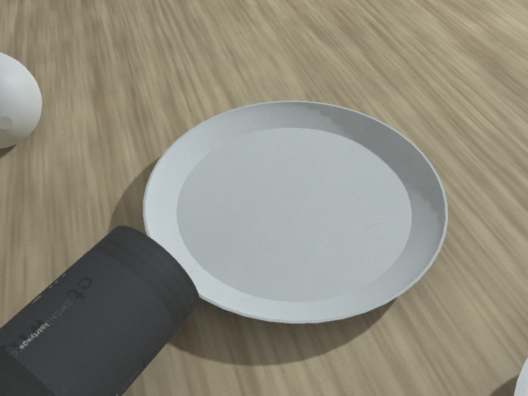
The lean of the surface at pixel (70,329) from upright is 72°.
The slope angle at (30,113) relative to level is 83°.
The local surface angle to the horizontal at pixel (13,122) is 86°.
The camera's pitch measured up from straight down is 43°.
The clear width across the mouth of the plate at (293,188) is 15.4 centimetres.
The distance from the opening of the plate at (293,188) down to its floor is 0.9 centimetres.
